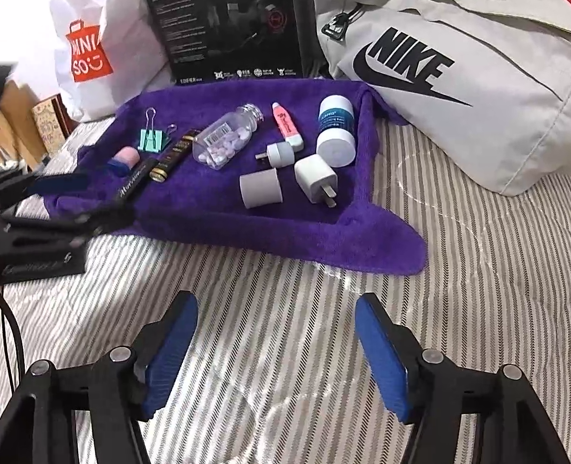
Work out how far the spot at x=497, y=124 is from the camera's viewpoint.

The depth is 7.1 in.

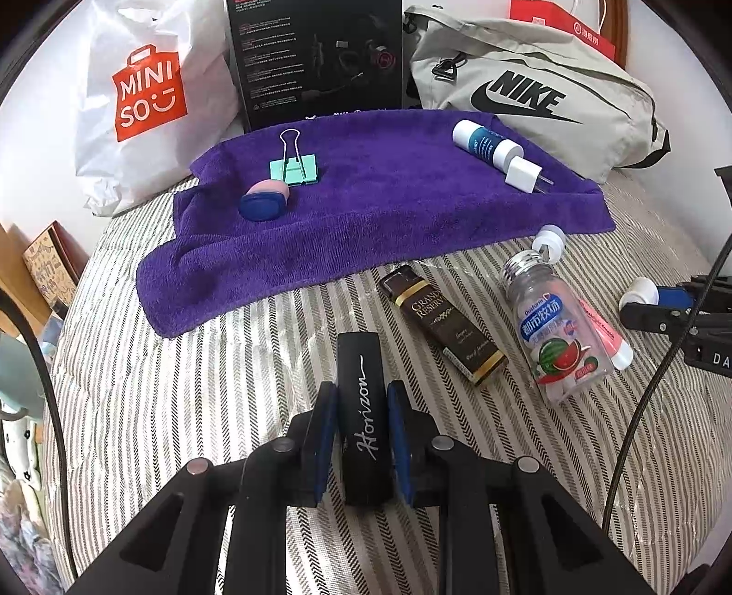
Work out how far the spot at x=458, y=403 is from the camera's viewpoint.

The depth is 4.7 in.

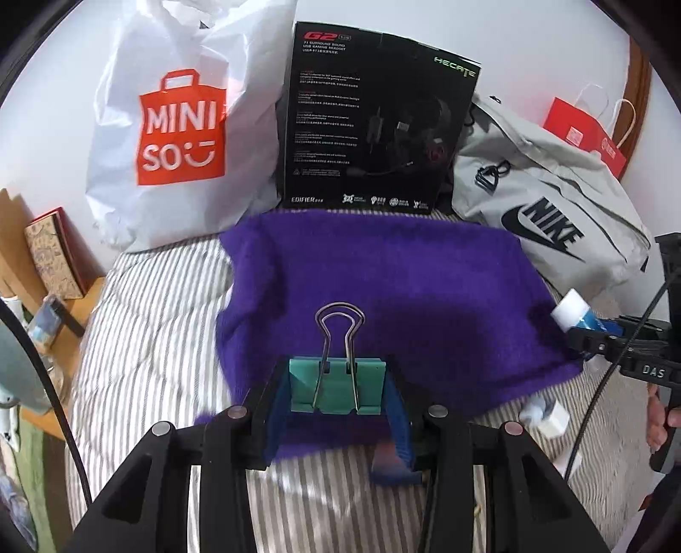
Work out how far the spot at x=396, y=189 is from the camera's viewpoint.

The depth is 12.3 in.

